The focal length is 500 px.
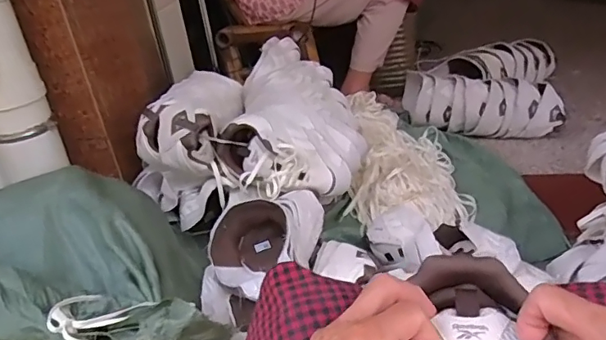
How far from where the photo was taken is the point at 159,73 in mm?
1147

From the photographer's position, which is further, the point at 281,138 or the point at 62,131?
the point at 62,131

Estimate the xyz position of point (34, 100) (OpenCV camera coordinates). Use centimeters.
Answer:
(-46.5, -12.0, 86.3)

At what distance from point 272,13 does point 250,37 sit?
0.348 ft

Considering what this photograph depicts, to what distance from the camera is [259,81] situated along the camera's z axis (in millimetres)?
1054

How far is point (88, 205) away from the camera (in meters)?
0.78

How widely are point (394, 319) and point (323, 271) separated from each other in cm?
48.9

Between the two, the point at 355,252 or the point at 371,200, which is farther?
the point at 371,200

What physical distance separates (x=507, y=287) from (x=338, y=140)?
60.7cm

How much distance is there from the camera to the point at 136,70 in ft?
3.56

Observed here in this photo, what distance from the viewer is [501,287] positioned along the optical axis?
1.172 feet

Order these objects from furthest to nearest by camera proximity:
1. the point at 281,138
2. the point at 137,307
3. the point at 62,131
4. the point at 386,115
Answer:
the point at 386,115 → the point at 62,131 → the point at 281,138 → the point at 137,307

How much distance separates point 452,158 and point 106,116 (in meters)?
0.79

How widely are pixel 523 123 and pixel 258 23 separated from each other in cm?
74.7

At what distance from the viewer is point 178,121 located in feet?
2.68

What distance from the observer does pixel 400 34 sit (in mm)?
1466

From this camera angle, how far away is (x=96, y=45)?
0.95 metres

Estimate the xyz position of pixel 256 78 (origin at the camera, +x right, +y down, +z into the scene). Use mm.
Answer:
(-99, -197, 1065)

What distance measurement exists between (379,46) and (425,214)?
1.955 feet

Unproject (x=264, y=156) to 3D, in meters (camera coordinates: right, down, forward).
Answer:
(-0.068, -0.024, 0.875)

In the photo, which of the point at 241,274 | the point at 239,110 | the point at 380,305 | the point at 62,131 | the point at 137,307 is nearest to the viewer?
the point at 380,305

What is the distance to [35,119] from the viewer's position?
87.1 centimetres

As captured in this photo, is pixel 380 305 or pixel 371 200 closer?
pixel 380 305
